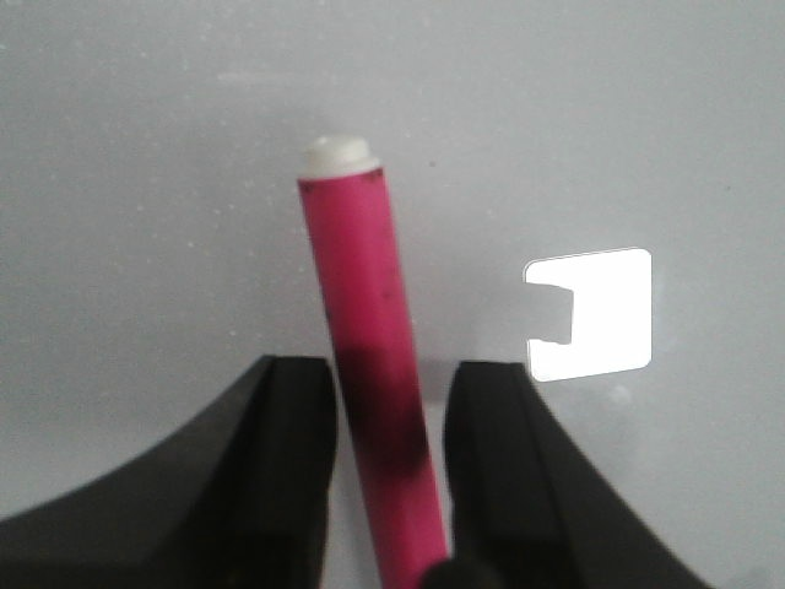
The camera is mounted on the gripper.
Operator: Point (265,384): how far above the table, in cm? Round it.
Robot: 4
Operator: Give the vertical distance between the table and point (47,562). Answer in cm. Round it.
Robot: 8
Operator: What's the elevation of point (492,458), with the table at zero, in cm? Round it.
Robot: 6
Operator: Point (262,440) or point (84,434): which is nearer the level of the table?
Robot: point (84,434)
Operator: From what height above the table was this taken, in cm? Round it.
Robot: 13
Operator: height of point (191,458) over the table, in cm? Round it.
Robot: 6
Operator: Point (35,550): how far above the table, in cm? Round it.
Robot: 8
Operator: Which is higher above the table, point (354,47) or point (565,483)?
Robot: point (565,483)
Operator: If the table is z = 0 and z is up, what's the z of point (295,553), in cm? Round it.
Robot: 7
